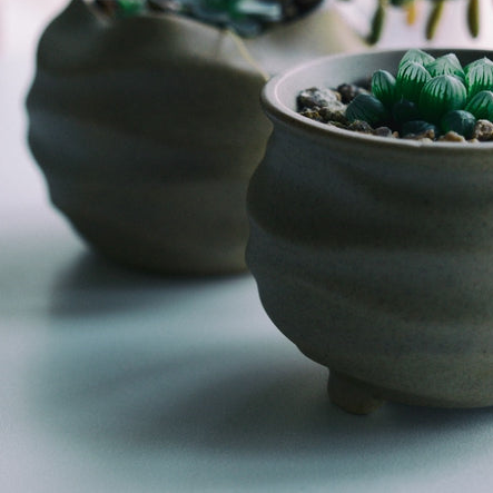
- the second ceramic pot located at column 160, row 130 real width: 8.8 centimeters
- the pot foot located at column 352, row 394 length estimate: 1.3 centimeters
- farther target (the second ceramic pot located at column 160, row 130, the pot rim located at column 424, row 146): The second ceramic pot
